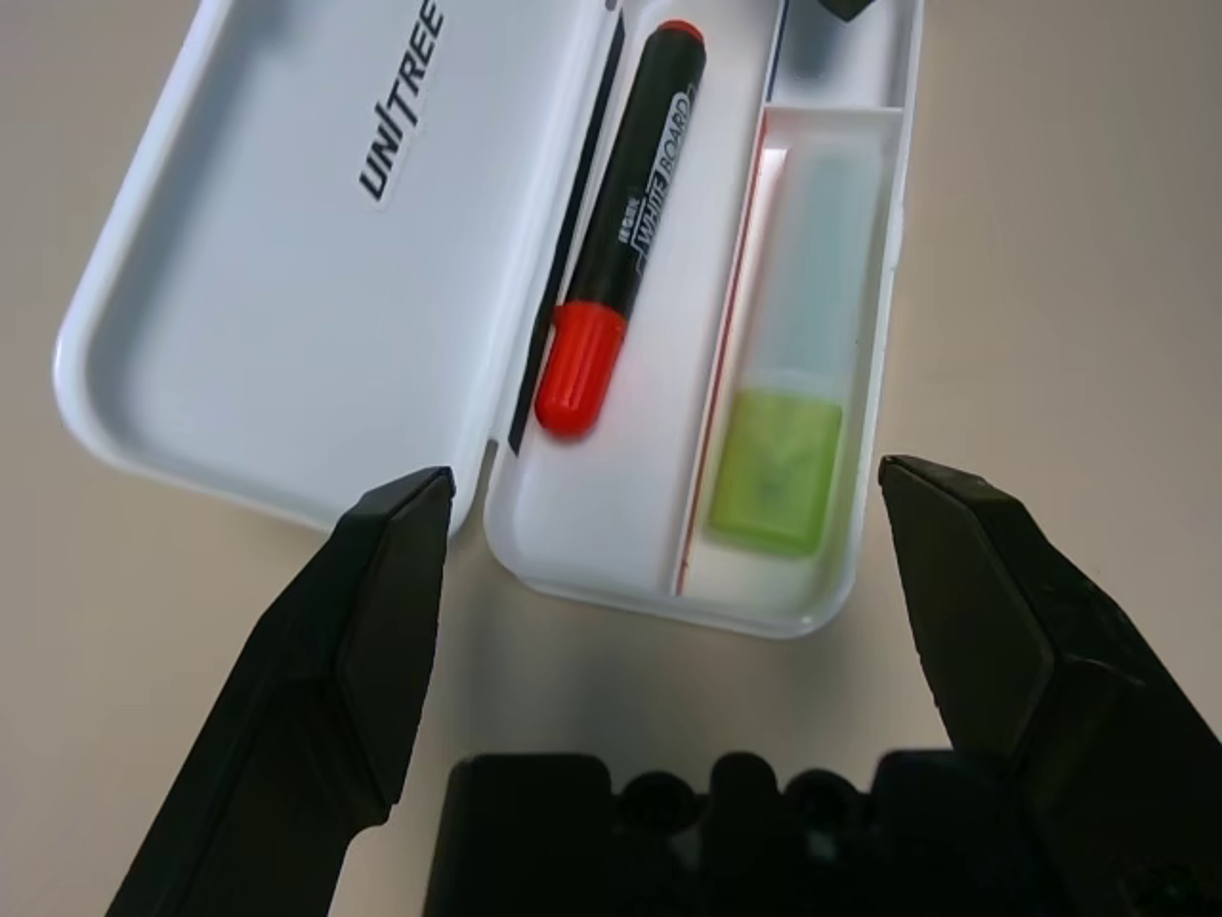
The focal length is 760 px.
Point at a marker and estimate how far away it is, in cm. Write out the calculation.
Pixel: (596, 310)
Endpoints: (591, 219), (653, 238)
Apparent span = sqrt((653 - 591)^2 + (238 - 219)^2) = 65 px
Actual span ≈ 1.7 cm
Depth = focal length * actual span / apparent span = 760 * 1.7 / 65 = 19.9 cm
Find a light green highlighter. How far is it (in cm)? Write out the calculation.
Pixel: (795, 377)
Endpoints: (748, 334), (855, 355)
Apparent span = sqrt((855 - 748)^2 + (355 - 334)^2) = 109 px
Actual span ≈ 2.7 cm
Depth = focal length * actual span / apparent span = 760 * 2.7 / 109 = 18.8 cm
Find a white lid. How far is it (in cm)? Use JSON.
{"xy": [287, 342], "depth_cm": 14.4}
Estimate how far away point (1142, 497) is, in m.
0.17
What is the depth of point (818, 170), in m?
0.20
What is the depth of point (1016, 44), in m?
0.21
